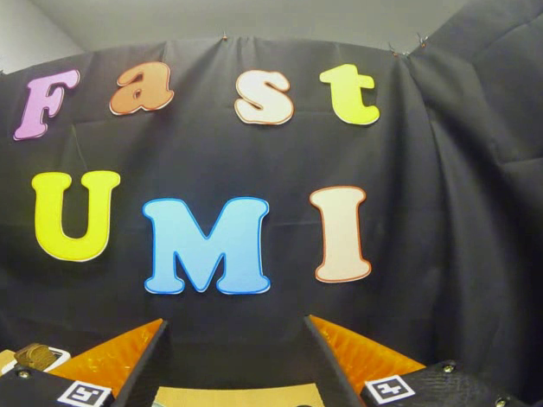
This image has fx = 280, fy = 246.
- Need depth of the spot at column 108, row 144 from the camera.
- 72.8 cm
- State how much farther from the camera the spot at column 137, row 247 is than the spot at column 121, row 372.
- 62.4 cm
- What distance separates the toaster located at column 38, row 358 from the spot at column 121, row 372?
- 63.5 cm
